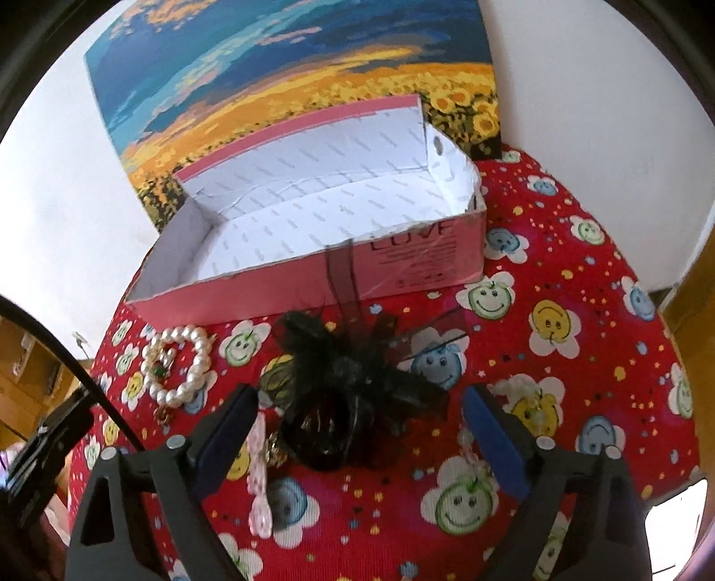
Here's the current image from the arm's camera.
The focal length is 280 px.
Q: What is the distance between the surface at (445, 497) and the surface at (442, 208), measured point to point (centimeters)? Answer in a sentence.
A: That's roughly 20.1 cm.
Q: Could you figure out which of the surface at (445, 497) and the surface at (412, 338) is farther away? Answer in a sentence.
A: The surface at (412, 338) is further away.
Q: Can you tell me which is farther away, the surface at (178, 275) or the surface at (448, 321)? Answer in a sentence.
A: The surface at (178, 275) sits farther back.
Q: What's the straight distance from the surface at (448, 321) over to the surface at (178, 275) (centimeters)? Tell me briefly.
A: roughly 26.2 cm
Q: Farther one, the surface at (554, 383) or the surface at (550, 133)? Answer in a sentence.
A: The surface at (550, 133) is deeper.
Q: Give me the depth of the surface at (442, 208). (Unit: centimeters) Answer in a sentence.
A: I'd estimate 20.7 cm.
